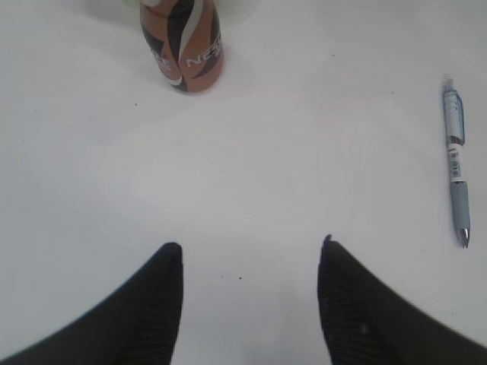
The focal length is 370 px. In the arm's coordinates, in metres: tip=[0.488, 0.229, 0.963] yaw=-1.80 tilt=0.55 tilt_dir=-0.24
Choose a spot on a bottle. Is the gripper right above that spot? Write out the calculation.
Bottle: at (179, 28)
Going straight down, the gripper lands at: (246, 250)
Gap right in the image ≈ -0.045 m
Gap up in the image ≈ 0.146 m
Image right, in the arm's axes = (cos(yaw), sin(yaw)) = (cos(-1.80), sin(-1.80)) = (-0.227, -0.974)
Image up, in the arm's axes = (-sin(yaw), cos(yaw)) = (0.974, -0.227)
Move = gap right × image right + gap up × image up = -0.045 × (-0.227, -0.974) + 0.146 × (0.974, -0.227) = (0.152, 0.011) m
Target = tip + move = (0.488, 0.229) + (0.152, 0.011) = (0.640, 0.240) m
Distance to move = √(0.152² + 0.011²) = 0.152 m
Lined up (within 0.02 m)? 0.152 ≥ 0.02, so no
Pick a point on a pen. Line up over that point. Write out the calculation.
Pen: at (452, 100)
Going straight down, the gripper lands at: (246, 250)
Gap right in the image ≈ 0.184 m
Gap up in the image ≈ 0.132 m
Image right, in the arm's axes = (cos(yaw), sin(yaw)) = (cos(-1.80), sin(-1.80)) = (-0.227, -0.974)
Image up, in the arm's axes = (-sin(yaw), cos(yaw)) = (0.974, -0.227)
Move = gap right × image right + gap up × image up = 0.184 × (-0.227, -0.974) + 0.132 × (0.974, -0.227) = (0.087, -0.209) m
Target = tip + move = (0.488, 0.229) + (0.087, -0.209) = (0.575, 0.020) m
Distance to move = √(0.087² + (-0.209)²) = 0.226 m
Lined up before the move (within 0.02 m)? 0.226 ≥ 0.02, so no
